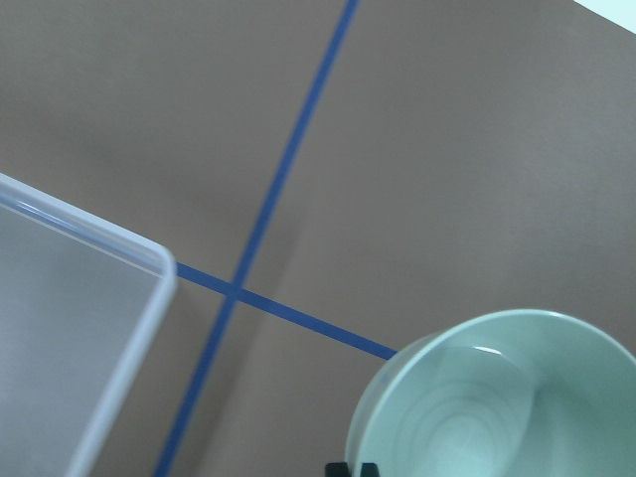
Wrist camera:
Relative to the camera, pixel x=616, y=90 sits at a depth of 46.0 cm.
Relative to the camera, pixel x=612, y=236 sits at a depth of 43.5 cm.
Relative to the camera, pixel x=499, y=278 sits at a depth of 40.8 cm.
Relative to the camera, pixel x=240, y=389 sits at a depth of 35.7 cm.
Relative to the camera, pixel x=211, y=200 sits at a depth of 37.4 cm.
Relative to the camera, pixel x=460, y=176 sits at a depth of 41.6 cm.
